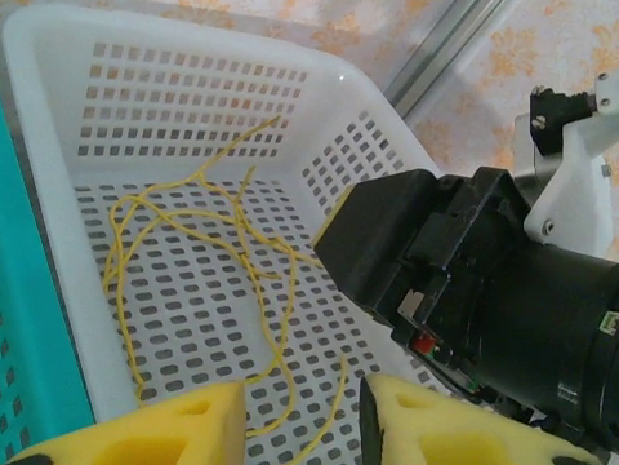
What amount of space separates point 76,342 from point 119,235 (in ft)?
0.508

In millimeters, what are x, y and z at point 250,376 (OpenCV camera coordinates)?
(-35, 87, 308)

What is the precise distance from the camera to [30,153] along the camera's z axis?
20.2 cm

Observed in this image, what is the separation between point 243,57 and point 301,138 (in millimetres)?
96

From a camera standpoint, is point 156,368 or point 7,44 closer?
point 7,44

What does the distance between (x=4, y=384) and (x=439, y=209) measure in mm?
168

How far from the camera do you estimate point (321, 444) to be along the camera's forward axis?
0.993ft

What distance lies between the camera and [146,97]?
32.7cm

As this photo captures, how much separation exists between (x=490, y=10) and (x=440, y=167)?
16.6cm

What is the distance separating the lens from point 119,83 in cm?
30.9

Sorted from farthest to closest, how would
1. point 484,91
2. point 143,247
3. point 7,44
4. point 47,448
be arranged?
1. point 484,91
2. point 143,247
3. point 7,44
4. point 47,448

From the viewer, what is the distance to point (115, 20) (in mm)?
286

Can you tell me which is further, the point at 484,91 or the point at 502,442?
the point at 484,91

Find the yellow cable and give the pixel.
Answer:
(279, 278)

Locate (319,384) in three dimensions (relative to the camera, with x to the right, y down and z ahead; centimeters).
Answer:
(0.6, 9.7, 32.7)

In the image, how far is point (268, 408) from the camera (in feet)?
0.988

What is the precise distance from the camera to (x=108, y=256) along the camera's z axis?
11.93 inches

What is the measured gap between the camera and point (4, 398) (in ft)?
0.555
